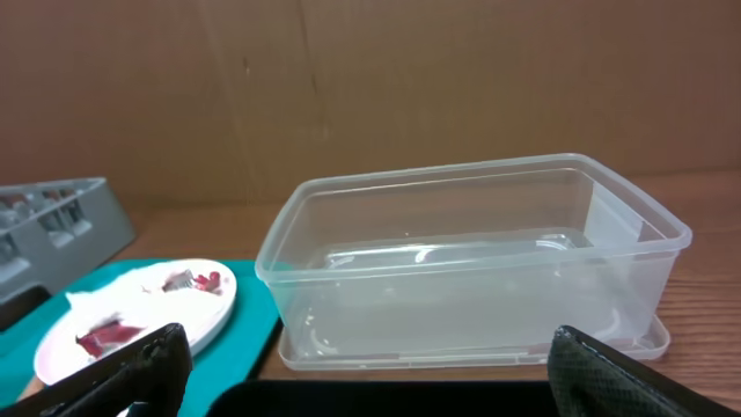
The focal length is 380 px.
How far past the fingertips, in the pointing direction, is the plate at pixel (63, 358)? 190mm
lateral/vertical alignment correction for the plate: 292mm left, 208mm down
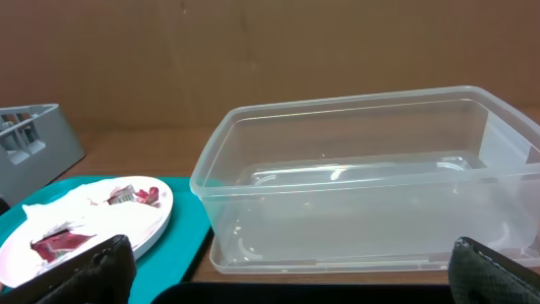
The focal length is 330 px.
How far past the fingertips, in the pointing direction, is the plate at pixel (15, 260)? 189mm
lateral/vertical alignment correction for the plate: 297mm left, 201mm down
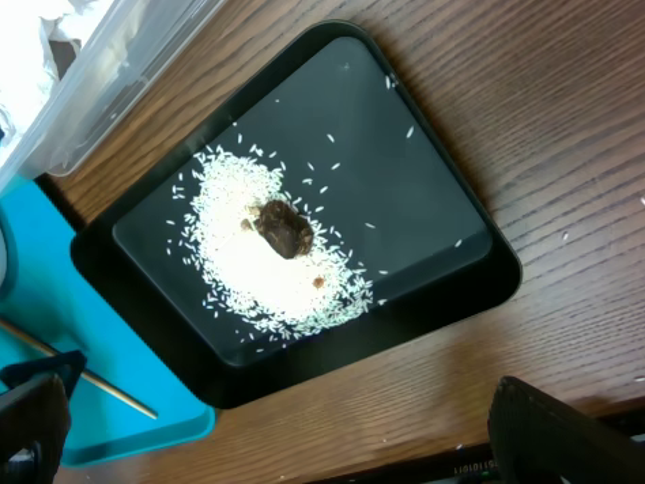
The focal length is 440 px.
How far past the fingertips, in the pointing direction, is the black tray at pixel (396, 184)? 196mm
